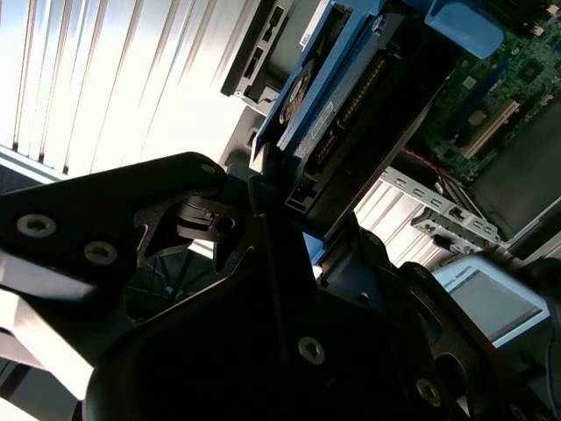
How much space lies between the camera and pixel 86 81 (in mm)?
475

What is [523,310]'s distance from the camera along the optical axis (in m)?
0.603

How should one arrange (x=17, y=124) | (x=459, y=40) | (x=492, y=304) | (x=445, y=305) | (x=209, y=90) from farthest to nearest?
(x=492, y=304), (x=17, y=124), (x=209, y=90), (x=445, y=305), (x=459, y=40)

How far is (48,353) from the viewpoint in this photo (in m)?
0.066

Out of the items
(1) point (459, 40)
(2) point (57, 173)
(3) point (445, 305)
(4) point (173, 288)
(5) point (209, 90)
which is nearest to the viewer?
(1) point (459, 40)

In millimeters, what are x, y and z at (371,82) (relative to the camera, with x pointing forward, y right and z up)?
(100, 27, 37)

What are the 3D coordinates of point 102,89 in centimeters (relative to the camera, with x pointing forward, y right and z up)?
(48.0, -24.6, 16.6)

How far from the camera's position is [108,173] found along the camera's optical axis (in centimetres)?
8.7

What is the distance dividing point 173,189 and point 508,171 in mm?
468

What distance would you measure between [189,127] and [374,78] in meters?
0.439

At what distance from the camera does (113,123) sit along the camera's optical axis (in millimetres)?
505

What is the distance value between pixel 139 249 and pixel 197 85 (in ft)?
1.390

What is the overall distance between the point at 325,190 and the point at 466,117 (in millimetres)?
413

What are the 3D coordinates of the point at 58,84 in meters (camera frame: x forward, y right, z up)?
(0.480, -0.309, 0.173)

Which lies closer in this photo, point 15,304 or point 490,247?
point 15,304

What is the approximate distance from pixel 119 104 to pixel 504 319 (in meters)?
0.738

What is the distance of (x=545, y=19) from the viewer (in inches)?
14.95

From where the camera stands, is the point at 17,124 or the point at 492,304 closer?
the point at 17,124

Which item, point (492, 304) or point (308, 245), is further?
point (492, 304)

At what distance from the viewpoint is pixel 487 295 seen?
59.2cm

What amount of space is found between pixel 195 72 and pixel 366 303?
0.439 m

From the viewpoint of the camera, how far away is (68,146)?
0.529 metres

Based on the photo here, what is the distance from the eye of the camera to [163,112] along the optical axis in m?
0.492
